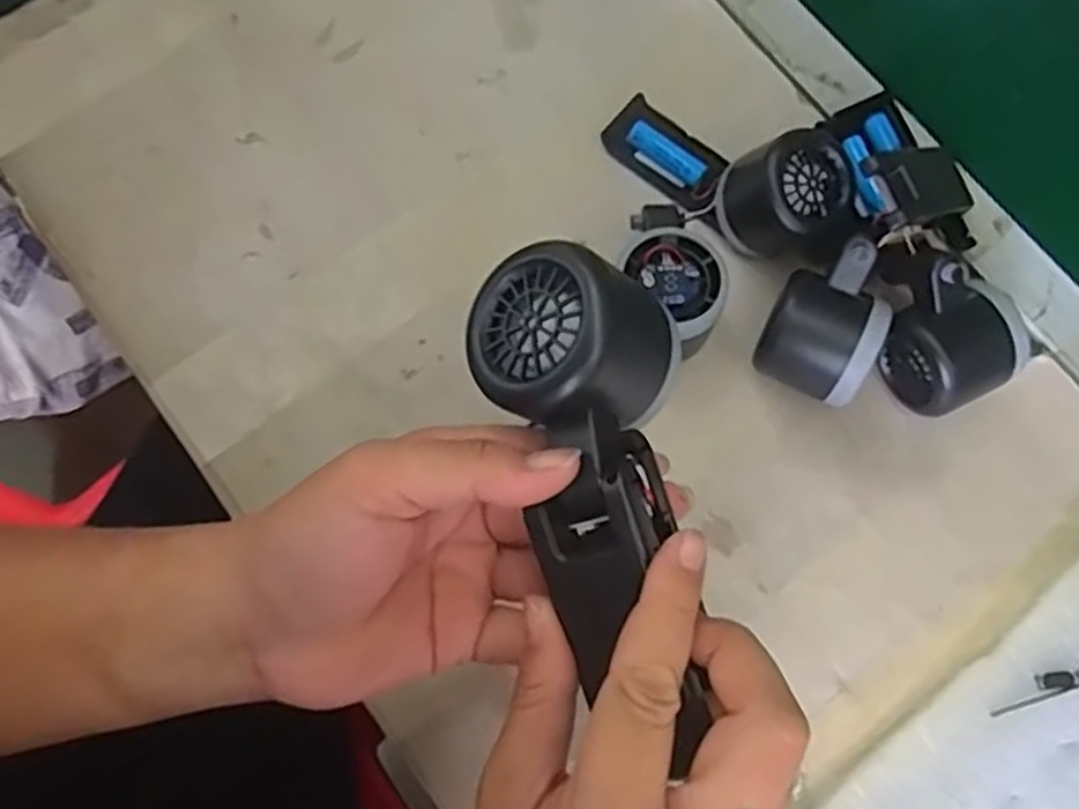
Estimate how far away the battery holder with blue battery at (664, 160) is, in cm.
48.1
